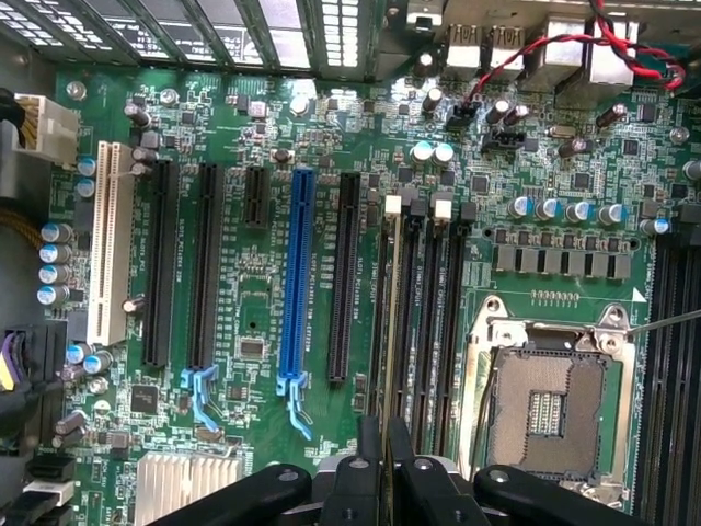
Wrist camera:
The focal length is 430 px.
Measured from the camera, point [412, 39] is 7.2 inches away.
The distance between the lens and point [57, 455] is 7.7 inches.
The camera depth at point [214, 70] is 7.6 inches.
The camera depth at point [175, 446] is 7.8 inches.
